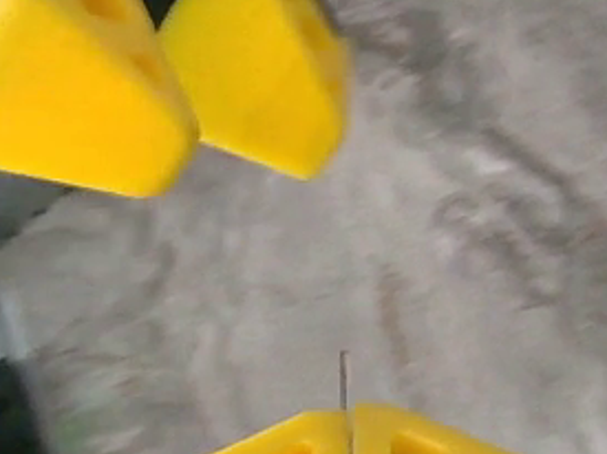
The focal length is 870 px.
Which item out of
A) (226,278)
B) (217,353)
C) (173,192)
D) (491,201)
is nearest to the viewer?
(491,201)

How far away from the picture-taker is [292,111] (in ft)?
0.57

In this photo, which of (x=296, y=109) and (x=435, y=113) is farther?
(x=435, y=113)

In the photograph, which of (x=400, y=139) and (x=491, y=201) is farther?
(x=400, y=139)

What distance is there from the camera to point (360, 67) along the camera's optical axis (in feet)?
2.14

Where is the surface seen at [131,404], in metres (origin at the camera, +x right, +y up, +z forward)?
(-0.106, -0.109, 0.555)

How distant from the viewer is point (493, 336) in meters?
0.45

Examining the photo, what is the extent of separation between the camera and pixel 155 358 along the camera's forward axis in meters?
0.57

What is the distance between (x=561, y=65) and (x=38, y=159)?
481 millimetres

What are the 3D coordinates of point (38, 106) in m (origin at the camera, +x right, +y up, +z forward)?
(-0.036, 0.017, 0.118)

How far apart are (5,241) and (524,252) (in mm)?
469

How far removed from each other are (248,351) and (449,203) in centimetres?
15.0

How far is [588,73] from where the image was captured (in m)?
0.53

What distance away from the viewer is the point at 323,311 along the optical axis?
0.52 m

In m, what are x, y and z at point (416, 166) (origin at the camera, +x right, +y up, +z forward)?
(0.073, 0.040, 0.557)

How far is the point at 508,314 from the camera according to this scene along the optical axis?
0.46 metres

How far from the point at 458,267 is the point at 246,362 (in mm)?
139

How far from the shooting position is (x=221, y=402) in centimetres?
52.0

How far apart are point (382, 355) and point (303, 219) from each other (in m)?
0.13

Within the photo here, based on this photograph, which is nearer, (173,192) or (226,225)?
(226,225)

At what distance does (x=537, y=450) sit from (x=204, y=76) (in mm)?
295

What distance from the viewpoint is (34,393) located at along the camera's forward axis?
601 millimetres

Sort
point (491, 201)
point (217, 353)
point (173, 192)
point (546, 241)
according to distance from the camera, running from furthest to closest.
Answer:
point (173, 192), point (217, 353), point (491, 201), point (546, 241)
